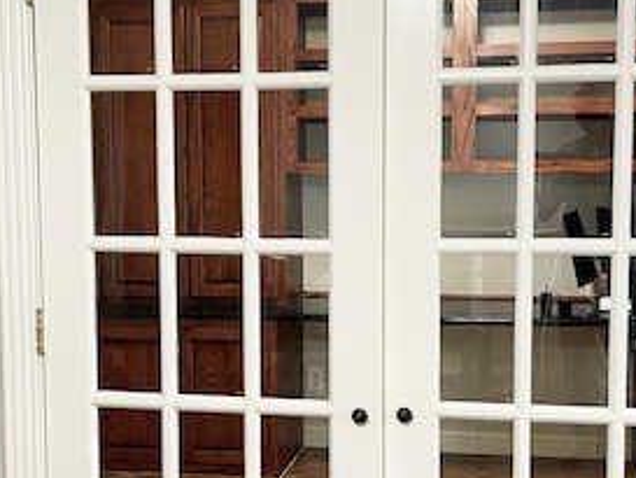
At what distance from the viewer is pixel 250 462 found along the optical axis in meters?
2.33

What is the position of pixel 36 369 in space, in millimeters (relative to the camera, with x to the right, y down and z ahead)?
(-630, 292, 2391)

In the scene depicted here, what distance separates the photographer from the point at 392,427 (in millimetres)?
2271

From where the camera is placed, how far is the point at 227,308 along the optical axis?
7.67ft

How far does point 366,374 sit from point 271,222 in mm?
381

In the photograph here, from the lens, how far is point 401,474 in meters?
2.28

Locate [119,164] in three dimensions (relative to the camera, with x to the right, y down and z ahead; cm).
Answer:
(-43, -16, 236)

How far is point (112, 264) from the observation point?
2.38m

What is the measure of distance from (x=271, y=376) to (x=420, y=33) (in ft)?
2.58

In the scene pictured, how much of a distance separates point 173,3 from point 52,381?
871mm

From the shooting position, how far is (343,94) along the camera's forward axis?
2.24 meters

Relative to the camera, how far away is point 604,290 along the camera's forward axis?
86.3 inches

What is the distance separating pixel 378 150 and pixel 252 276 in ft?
1.25

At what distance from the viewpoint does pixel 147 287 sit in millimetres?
2375

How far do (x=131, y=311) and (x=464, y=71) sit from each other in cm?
89

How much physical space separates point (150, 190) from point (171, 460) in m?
0.60

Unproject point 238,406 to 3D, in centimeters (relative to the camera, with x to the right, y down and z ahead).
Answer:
(-17, 37, 233)

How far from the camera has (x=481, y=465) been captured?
226 cm
